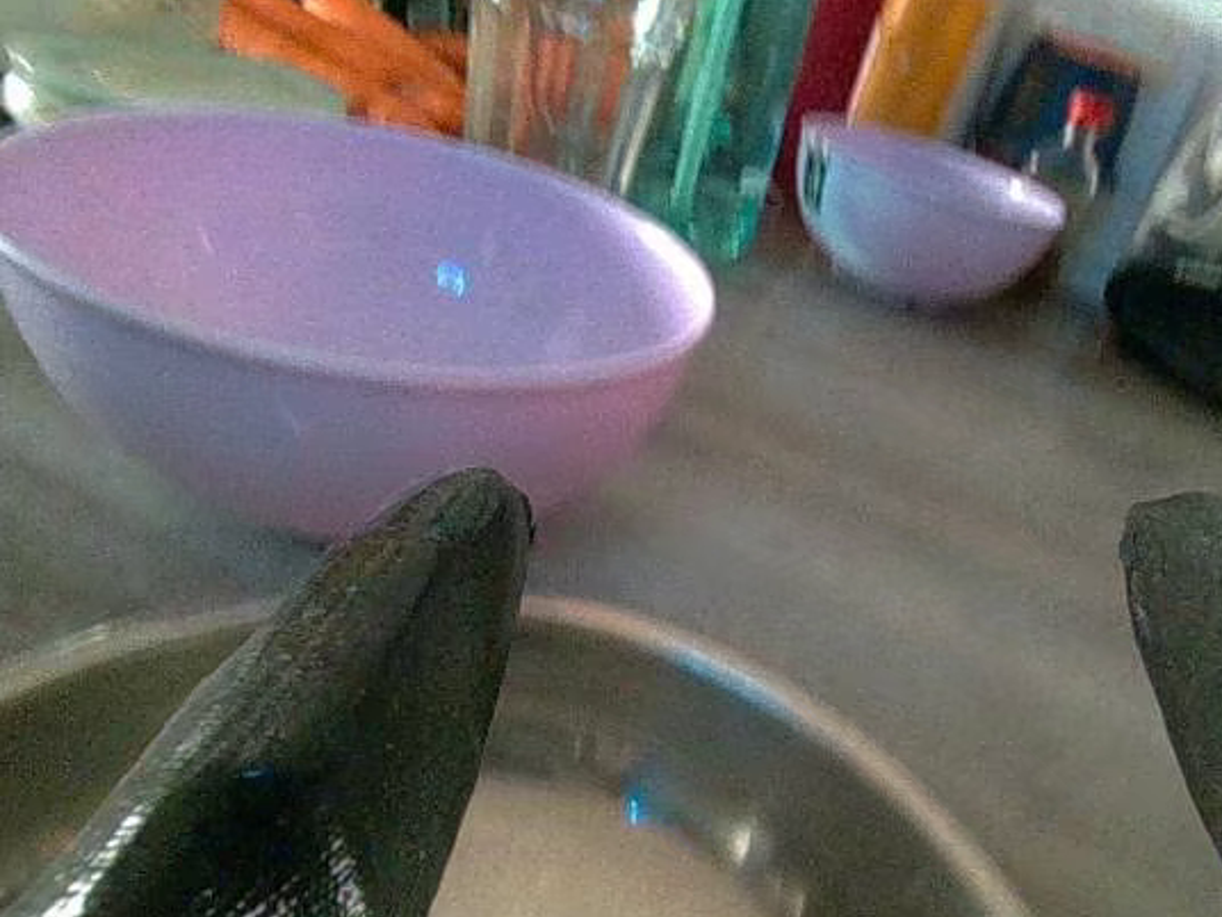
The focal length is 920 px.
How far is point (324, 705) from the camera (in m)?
0.060
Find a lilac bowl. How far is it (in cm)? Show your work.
Pixel: (915, 245)
Edges: (797, 188), (1042, 252)
Span in pixels = √((1042 − 797)² + (252 − 188)²) = 253 px
Actual span ≈ 11.5 cm
Depth = focal length × actual span / span in pixels = 920 × 11.5 / 253 = 41.8 cm
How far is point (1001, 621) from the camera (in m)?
0.237
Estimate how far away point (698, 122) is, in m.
0.364
